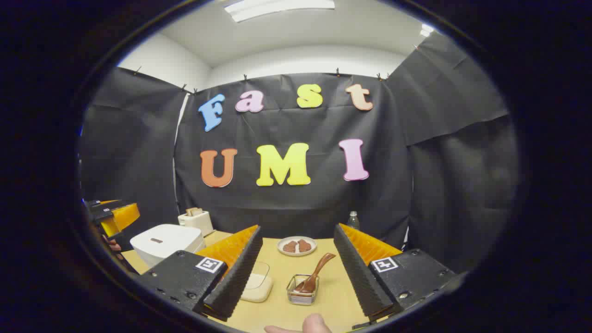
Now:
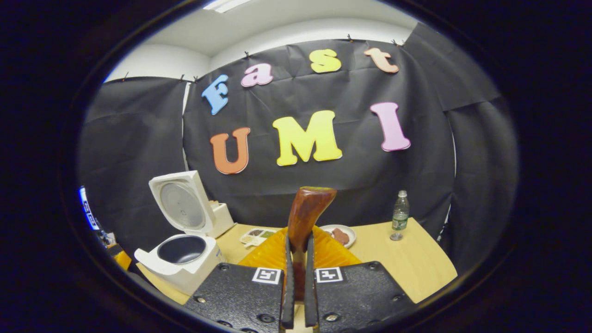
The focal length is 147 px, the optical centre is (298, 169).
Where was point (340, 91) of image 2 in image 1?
[316, 127]
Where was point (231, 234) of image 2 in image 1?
[209, 238]
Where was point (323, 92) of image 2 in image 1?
[303, 126]
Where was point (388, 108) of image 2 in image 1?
[353, 145]
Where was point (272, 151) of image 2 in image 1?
[253, 173]
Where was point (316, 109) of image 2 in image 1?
[294, 141]
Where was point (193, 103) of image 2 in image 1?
[189, 116]
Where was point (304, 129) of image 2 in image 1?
[282, 157]
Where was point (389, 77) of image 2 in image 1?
[362, 115]
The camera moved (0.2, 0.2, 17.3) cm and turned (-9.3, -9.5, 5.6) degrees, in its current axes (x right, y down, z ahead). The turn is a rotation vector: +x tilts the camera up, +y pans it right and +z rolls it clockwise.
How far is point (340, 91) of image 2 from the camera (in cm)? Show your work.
In image 1: (316, 127)
Lens distortion: too large to triangulate
Depth by eye ≈ 71.5 cm
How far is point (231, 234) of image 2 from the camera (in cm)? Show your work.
In image 1: (209, 238)
Lens distortion: too large to triangulate
Depth by eye ≈ 69.4 cm
